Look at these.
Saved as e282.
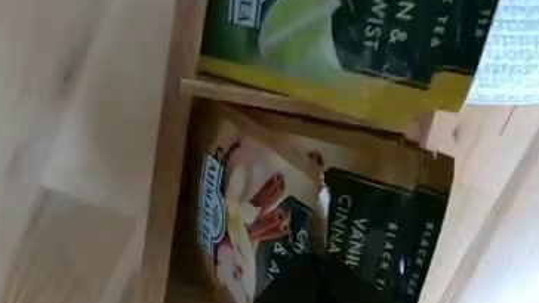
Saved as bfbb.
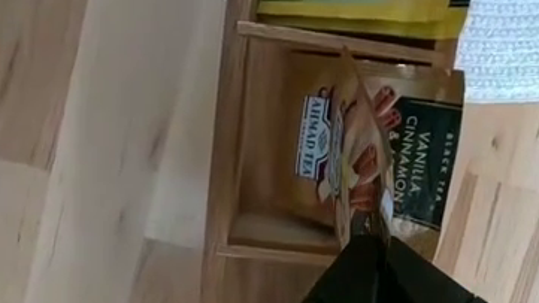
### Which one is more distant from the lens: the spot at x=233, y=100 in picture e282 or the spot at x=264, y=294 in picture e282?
the spot at x=233, y=100 in picture e282

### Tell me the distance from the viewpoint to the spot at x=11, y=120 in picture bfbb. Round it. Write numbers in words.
twenty-two centimetres

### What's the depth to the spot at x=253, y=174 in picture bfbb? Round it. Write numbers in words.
nineteen centimetres

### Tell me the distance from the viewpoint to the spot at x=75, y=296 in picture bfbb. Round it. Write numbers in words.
twenty-three centimetres

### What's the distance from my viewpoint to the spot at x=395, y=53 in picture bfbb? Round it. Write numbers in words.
sixteen centimetres

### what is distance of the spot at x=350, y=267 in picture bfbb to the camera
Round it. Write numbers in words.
eight centimetres

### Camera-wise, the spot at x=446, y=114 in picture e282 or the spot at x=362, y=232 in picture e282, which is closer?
the spot at x=362, y=232 in picture e282

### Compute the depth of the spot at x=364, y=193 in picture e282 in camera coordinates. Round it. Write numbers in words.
twelve centimetres

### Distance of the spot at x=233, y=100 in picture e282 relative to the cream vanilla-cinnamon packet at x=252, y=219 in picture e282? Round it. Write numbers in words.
three centimetres

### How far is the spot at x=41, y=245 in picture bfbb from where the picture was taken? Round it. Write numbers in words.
twenty-three centimetres

